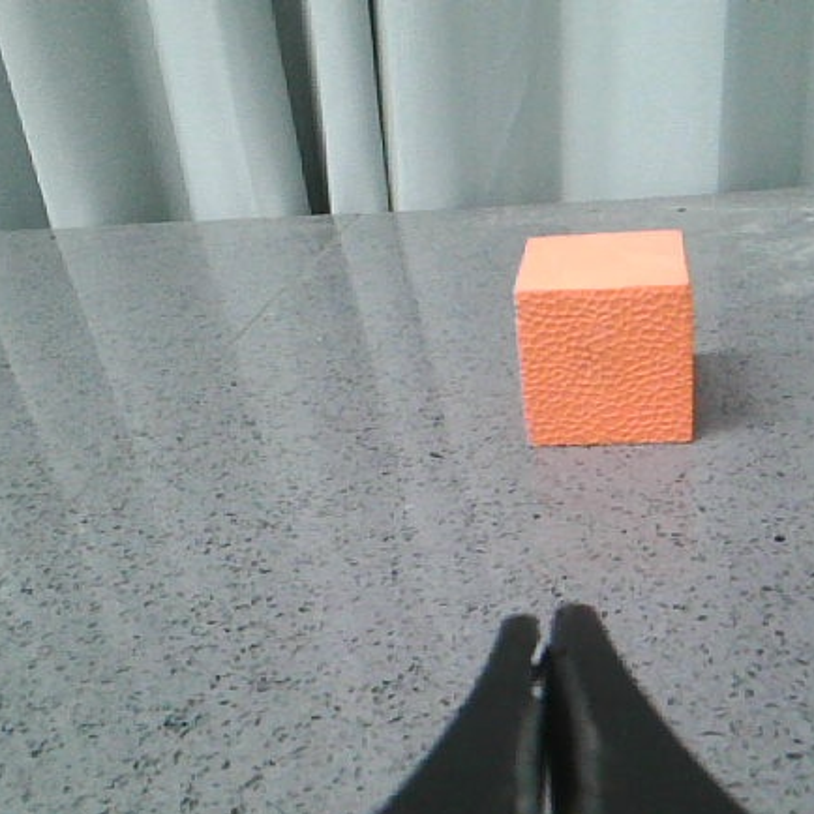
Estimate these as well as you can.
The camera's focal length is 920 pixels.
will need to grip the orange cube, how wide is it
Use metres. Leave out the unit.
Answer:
0.058
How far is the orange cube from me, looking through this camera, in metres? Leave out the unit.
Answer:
0.302
